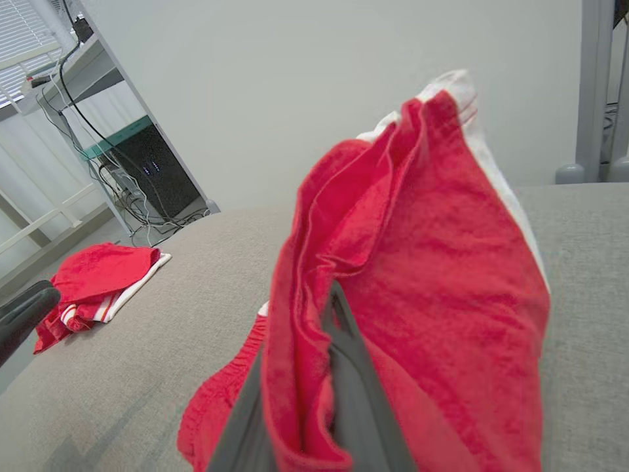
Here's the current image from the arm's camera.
| the garment at (415,262) depth (from camera) (cm) | 12.7 |
| the spot at pixel (156,154) depth value (cm) | 181.0 |
| the spot at pixel (431,332) distance from lens (cm) | 11.9 |
| the spot at pixel (543,212) observed depth (cm) | 27.6 |
| distant one of the spot at pixel (177,72), the spot at pixel (7,181) | spot at pixel (7,181) |
| viewer distance to the spot at pixel (361,232) (cm) | 10.5 |
